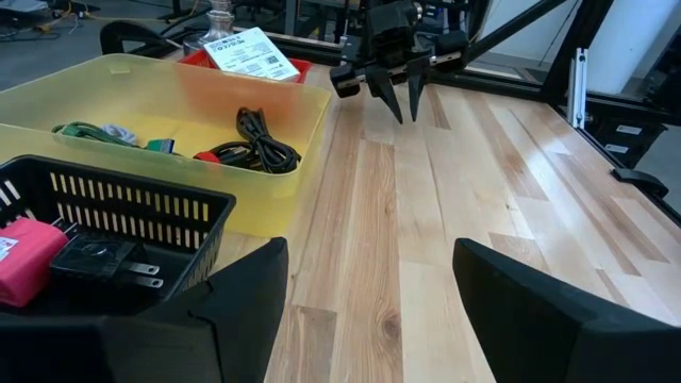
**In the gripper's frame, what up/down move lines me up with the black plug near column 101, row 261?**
The gripper's vertical error to the black plug near column 101, row 261, expressed in its own frame, is 5.0 cm down.

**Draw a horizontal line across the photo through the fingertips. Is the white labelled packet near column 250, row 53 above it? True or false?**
True.

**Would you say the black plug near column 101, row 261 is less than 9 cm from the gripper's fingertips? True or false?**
false

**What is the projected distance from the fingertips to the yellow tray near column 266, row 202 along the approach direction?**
The yellow tray near column 266, row 202: 13.9 cm.

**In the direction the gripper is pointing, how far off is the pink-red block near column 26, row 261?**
That'd be 7.4 cm.

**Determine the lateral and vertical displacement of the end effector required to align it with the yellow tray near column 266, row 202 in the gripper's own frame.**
To line the gripper up with the yellow tray near column 266, row 202 in its own frame, it should move 6.7 cm to the left and 3.7 cm down.

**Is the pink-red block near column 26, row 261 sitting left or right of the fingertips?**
That's left.

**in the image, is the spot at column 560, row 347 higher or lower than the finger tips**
In the image, the spot at column 560, row 347 appears lower than the finger tips.

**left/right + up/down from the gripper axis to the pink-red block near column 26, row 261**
In the gripper frame, pointing the fingers straight at the pink-red block near column 26, row 261 calls for a shift of 19.2 cm to the left and 4.7 cm down.

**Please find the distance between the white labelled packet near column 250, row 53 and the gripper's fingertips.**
The fingertips are 43.0 cm from the white labelled packet near column 250, row 53.

